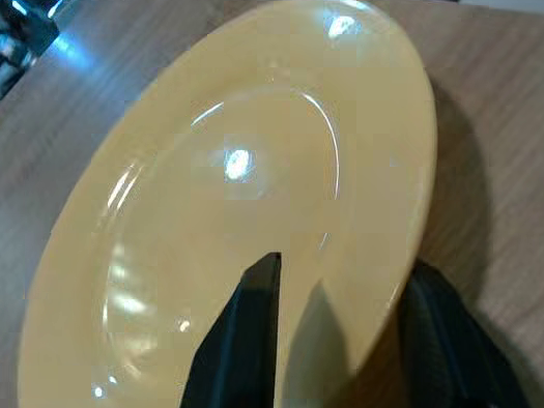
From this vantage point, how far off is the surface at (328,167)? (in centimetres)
14.1
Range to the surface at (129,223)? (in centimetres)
21.2
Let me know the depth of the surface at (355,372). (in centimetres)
8.8
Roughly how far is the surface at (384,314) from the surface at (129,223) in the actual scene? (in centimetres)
15.7
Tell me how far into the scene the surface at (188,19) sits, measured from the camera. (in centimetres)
33.2
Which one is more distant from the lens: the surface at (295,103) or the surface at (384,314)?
surface at (295,103)
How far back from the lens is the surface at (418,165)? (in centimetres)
9.9
